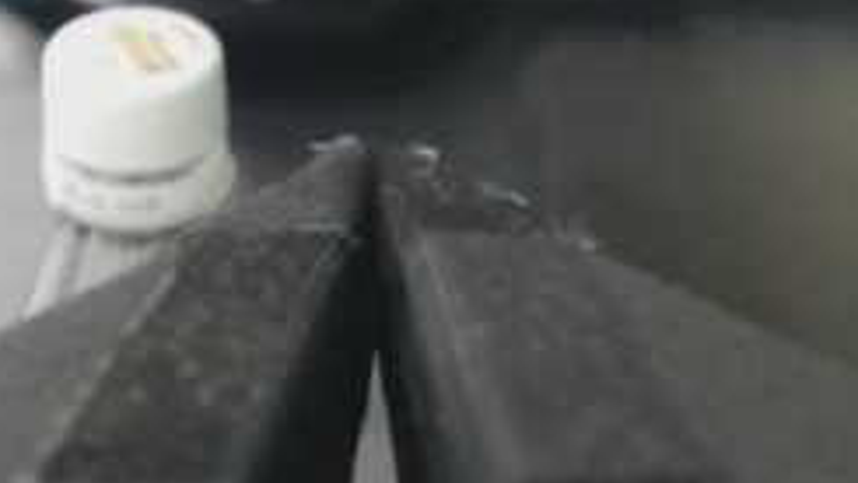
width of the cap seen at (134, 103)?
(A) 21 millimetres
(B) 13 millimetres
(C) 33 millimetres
C
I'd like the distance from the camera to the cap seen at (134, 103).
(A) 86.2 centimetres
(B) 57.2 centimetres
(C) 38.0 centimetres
C
